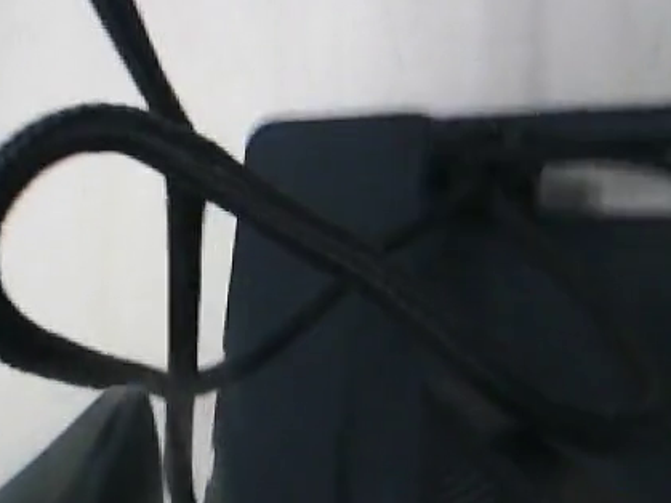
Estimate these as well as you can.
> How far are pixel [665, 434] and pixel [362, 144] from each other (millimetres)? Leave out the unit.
127
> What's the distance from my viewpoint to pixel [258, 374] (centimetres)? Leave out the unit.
28.3
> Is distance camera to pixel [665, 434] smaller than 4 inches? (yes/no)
No
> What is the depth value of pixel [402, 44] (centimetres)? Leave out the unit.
34.0
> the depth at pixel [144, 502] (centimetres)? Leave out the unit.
11.8
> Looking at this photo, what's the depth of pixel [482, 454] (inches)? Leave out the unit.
3.7
